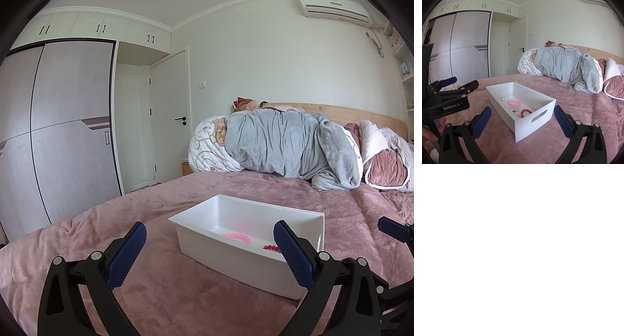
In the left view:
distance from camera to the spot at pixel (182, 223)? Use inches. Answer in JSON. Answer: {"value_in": 11.5}
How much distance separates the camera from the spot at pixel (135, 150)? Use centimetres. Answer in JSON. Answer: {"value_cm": 228.9}
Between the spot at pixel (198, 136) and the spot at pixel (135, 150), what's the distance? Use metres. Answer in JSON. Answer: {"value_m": 1.678}
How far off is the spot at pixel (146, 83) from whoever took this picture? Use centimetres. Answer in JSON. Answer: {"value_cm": 214.9}
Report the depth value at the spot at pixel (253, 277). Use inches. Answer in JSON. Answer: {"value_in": 8.6}
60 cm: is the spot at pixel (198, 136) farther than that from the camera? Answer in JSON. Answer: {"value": true}
